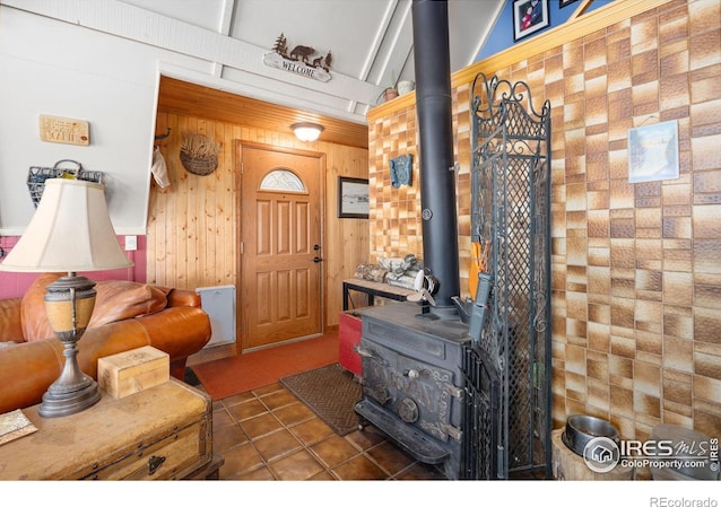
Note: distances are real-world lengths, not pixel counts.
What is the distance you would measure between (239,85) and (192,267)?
5.31 ft

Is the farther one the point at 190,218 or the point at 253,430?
the point at 190,218

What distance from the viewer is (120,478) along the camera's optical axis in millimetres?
1087

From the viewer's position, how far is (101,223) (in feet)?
4.24

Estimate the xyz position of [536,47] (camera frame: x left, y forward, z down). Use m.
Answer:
(-0.92, 1.84, -1.08)

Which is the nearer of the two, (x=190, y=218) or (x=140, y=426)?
(x=140, y=426)

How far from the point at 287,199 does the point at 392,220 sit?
4.68ft

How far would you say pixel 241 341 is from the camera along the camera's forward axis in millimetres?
3435

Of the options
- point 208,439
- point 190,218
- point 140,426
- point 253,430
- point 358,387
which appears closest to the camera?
point 140,426

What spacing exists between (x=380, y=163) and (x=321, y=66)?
0.88m

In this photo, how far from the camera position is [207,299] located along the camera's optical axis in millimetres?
3186

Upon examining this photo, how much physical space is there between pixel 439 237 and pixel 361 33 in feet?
6.27

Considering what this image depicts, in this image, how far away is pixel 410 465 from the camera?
5.86ft

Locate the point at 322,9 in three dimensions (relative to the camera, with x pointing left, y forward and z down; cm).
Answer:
(27, 251, -176)

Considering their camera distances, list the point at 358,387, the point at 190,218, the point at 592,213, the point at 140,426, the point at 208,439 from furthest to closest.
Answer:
the point at 190,218, the point at 358,387, the point at 592,213, the point at 208,439, the point at 140,426

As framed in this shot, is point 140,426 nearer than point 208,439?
Yes

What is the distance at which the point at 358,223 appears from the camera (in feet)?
14.2

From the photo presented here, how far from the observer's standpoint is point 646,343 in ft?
4.90

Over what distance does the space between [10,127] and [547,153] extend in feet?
10.0

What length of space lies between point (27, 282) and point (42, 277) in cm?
22

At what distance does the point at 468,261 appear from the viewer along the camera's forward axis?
222cm

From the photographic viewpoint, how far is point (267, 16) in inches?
94.1

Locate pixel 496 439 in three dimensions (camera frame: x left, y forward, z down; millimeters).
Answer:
(-620, 1596, 849)
